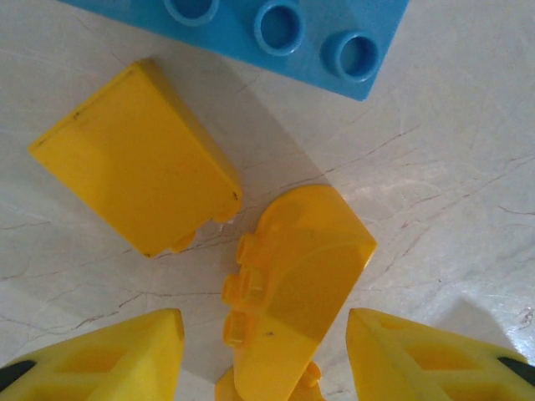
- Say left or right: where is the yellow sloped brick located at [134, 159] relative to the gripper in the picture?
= left
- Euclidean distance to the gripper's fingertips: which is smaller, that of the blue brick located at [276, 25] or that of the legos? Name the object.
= legos
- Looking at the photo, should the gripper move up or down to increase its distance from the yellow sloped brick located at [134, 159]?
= down
